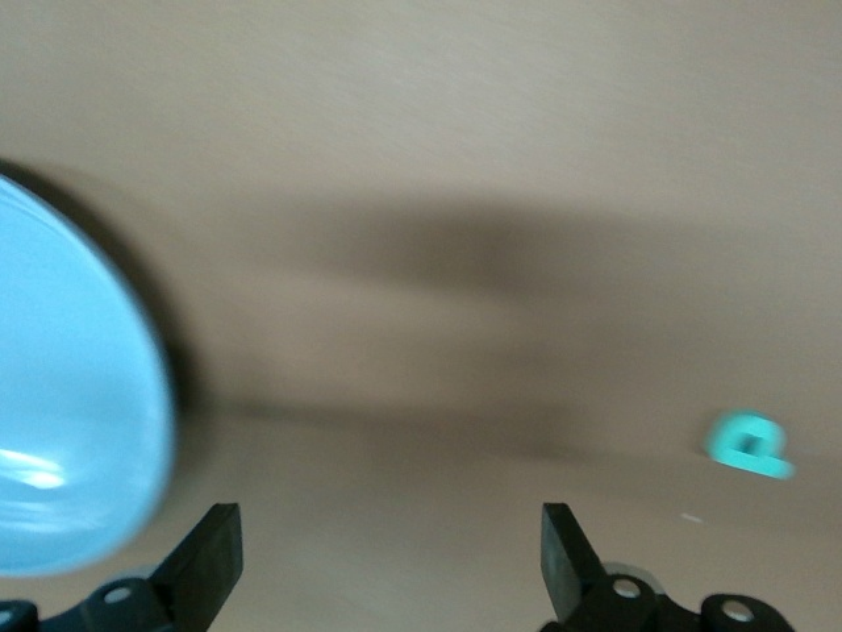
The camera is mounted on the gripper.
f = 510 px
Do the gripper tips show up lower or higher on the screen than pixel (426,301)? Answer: In the image, the gripper tips appear lower than pixel (426,301).
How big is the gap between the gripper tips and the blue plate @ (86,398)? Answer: The blue plate @ (86,398) is 16.0 centimeters away.
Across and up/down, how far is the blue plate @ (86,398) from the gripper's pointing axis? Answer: It's 14.3 centimeters left and 2.2 centimeters up in the gripper's frame.
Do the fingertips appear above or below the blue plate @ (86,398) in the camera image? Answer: The fingertips appear below the blue plate @ (86,398) in the camera image.
